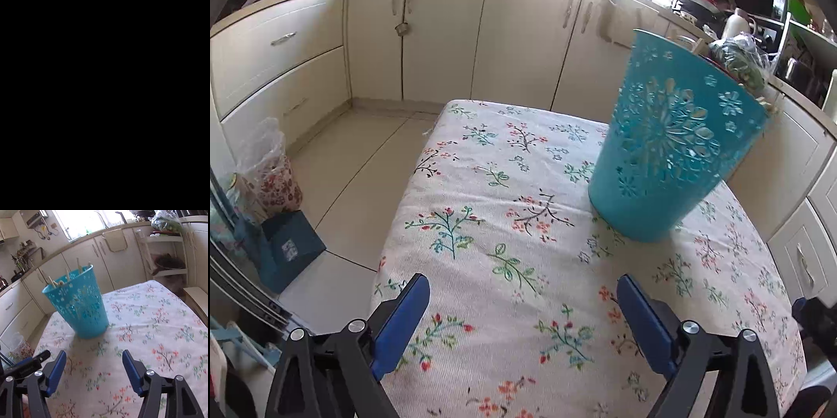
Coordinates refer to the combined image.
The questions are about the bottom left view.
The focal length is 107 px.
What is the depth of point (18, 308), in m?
1.11
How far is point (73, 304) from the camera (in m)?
0.20
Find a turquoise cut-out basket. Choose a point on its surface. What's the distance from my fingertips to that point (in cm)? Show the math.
Where the fingertips would meet: pixel (95, 355), depth ≈ 12.9 cm
Turquoise cut-out basket: pixel (77, 303), depth ≈ 20.1 cm
Ahead = object depth − fingertip depth = 20.1 − 12.9 = 7.2 cm
Right of the fingertips ≈ -3.5 cm
Down from the fingertips ≈ -8.0 cm
Straight-line distance = √(ahead² + right² + down²) = √(7.2² + (-3.5)² + (-8.0)²) = 11.3 cm
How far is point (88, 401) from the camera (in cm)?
15.5
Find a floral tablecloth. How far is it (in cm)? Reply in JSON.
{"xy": [155, 330], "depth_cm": 21.1}
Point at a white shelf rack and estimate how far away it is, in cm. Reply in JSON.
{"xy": [167, 253], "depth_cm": 62.2}
